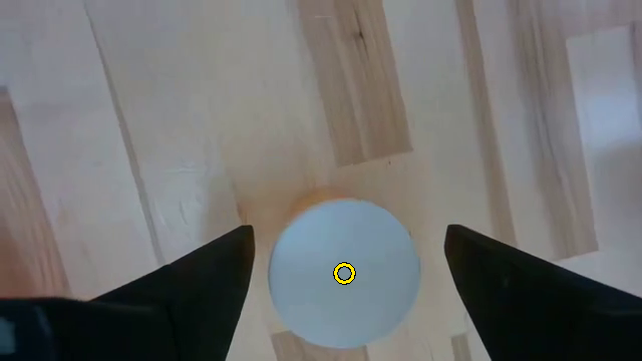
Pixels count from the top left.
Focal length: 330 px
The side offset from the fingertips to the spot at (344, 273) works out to four millimetres to the left.
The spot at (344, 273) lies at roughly ninety-five millimetres from the camera.
